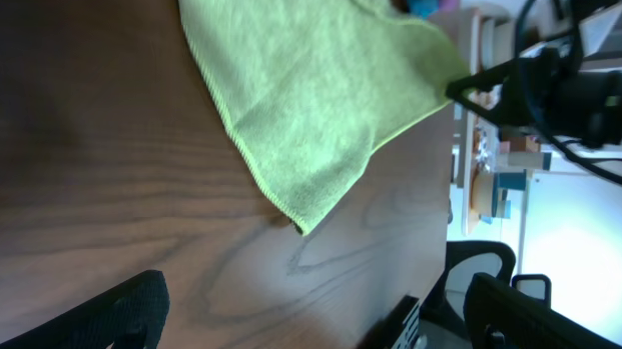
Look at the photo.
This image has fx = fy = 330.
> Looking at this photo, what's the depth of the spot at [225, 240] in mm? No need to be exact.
204
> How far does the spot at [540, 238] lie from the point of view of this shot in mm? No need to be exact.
2898
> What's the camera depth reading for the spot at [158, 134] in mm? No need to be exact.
161
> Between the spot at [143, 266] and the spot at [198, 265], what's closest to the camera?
spot at [143, 266]
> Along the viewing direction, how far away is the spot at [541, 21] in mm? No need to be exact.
284
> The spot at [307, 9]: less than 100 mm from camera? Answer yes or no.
no
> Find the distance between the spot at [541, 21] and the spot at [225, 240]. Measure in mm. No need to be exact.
323
